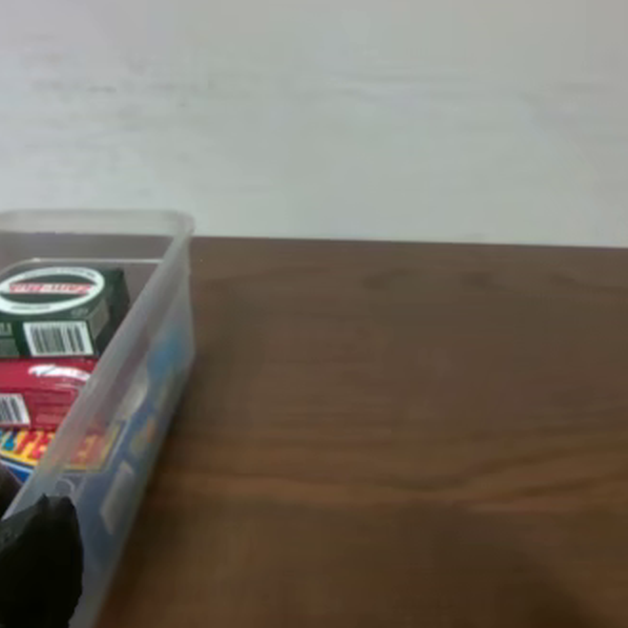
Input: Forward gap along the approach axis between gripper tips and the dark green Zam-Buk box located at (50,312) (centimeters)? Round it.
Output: 21 centimeters in the pointing direction.
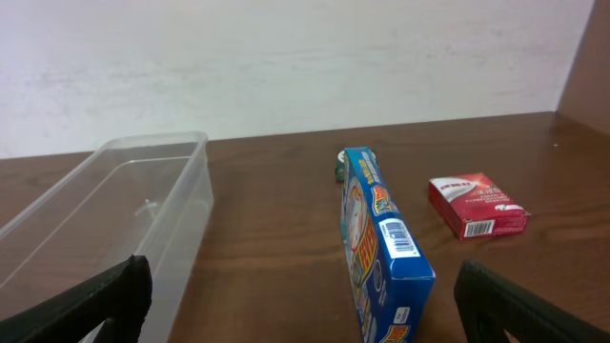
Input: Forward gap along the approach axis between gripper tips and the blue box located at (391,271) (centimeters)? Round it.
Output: 7 centimeters in the pointing direction.
